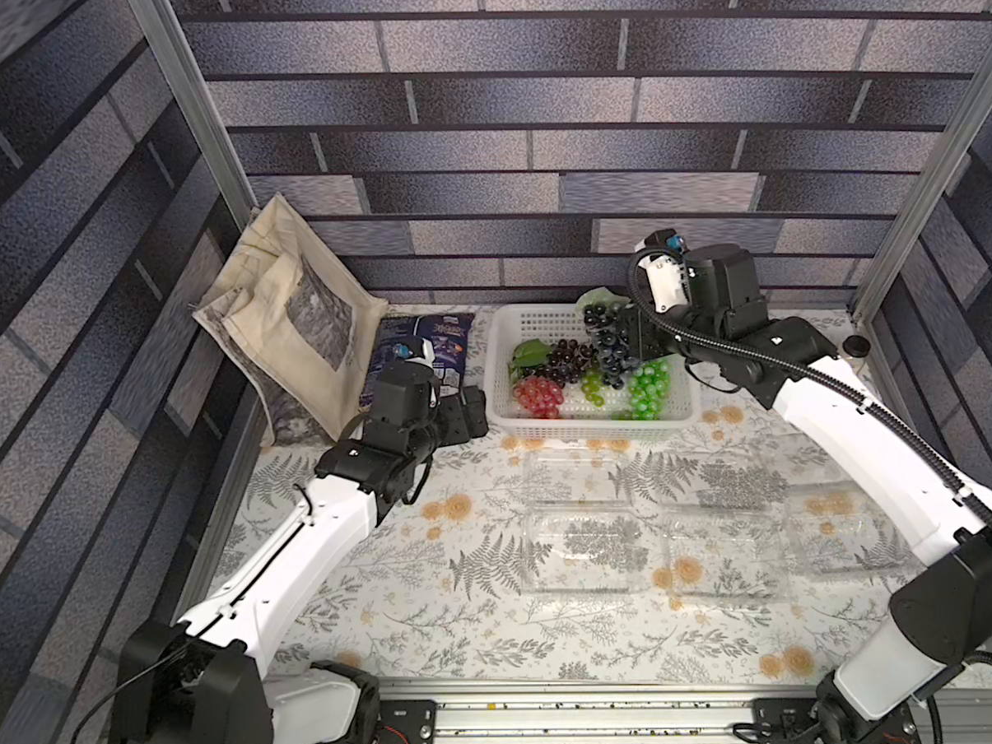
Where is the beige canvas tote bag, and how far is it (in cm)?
(298, 327), 96.0 cm
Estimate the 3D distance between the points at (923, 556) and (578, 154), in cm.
78.5
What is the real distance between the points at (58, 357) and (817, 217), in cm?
117.8
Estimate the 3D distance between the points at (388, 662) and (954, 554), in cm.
69.3
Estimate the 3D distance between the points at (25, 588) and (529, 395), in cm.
68.2
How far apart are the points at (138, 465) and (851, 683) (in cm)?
92.1
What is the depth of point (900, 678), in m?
0.568
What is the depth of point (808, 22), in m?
0.864
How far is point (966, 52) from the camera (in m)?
0.886
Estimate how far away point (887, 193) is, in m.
1.076
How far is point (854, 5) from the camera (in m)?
0.844
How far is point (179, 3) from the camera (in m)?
0.827
